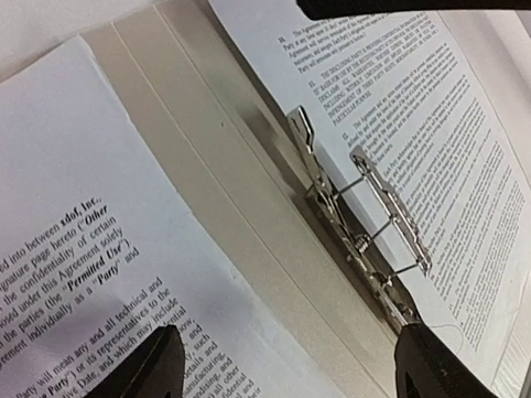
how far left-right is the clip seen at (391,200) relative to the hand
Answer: Close to 5 centimetres right.
